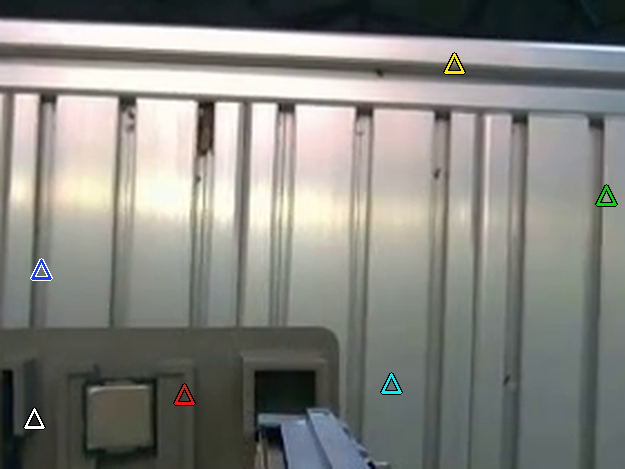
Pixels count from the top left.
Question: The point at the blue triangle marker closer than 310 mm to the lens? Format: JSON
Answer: {"estimate": false}

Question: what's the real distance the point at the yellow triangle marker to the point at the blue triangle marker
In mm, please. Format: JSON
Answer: {"estimate_mm": 234}

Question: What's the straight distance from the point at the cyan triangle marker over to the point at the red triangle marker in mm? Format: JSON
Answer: {"estimate_mm": 104}

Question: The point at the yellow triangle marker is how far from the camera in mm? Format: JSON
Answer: {"estimate_mm": 460}

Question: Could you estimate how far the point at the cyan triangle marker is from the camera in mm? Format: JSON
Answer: {"estimate_mm": 445}

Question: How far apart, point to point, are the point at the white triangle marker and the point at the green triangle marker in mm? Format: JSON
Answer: {"estimate_mm": 308}

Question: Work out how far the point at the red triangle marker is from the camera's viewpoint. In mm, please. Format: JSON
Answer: {"estimate_mm": 421}

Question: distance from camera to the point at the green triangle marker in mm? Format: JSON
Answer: {"estimate_mm": 462}

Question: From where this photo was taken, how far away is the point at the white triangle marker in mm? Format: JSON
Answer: {"estimate_mm": 419}

